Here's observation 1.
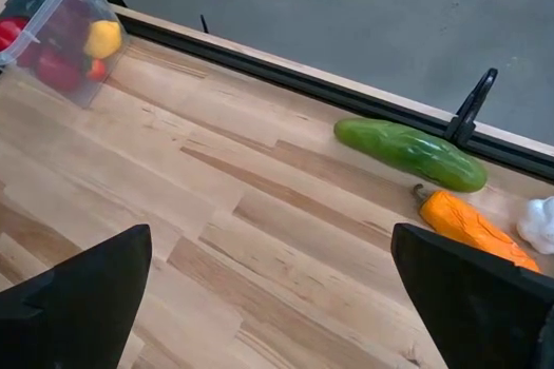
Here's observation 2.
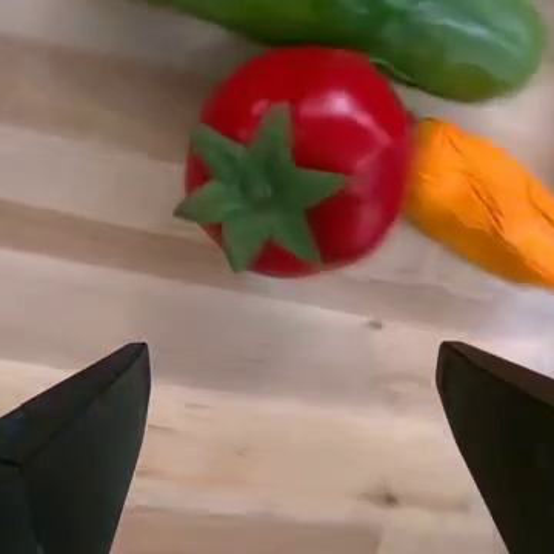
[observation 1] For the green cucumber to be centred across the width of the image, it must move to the left.
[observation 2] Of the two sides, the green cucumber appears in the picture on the right.
